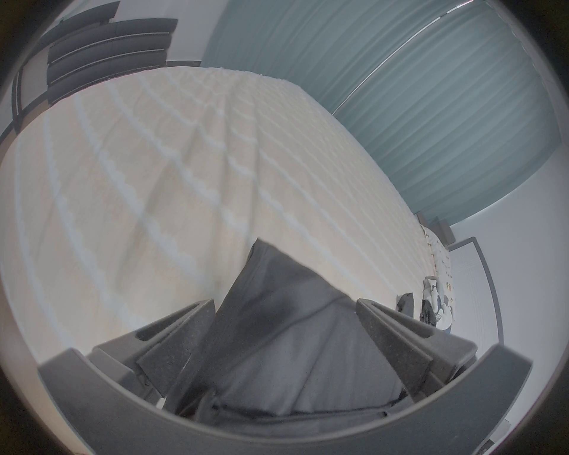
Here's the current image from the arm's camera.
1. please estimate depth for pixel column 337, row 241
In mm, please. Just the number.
288
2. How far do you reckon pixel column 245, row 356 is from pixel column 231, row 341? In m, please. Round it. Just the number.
0.02
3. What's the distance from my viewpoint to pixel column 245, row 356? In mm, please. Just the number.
120
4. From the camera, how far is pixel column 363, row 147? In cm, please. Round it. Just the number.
118
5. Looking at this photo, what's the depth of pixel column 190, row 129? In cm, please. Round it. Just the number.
20
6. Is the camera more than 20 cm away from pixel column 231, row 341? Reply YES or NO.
NO.
